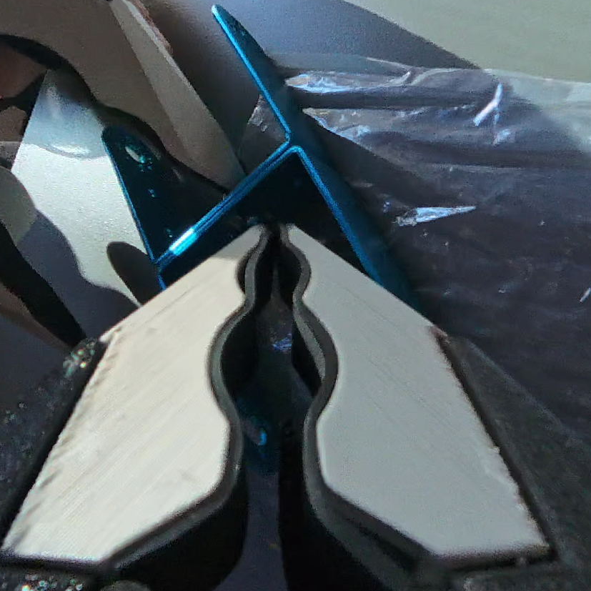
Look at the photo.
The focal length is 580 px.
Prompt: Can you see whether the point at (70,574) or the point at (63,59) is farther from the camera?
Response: The point at (63,59).

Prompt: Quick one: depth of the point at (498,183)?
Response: Approx. 14.2 cm.

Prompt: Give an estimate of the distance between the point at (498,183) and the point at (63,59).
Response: Approx. 11.6 cm.

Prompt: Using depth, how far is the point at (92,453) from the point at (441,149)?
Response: Approx. 11.6 cm.

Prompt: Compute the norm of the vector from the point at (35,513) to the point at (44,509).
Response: Approx. 0.1 cm.

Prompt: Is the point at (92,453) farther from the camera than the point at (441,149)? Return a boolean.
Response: False

